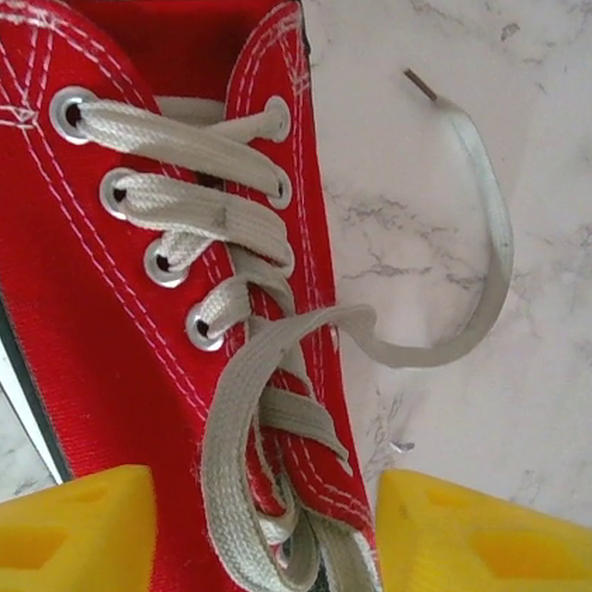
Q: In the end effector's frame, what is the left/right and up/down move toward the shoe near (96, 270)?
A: left 35 mm, then up 28 mm
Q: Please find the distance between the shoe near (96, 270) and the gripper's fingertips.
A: 55 mm
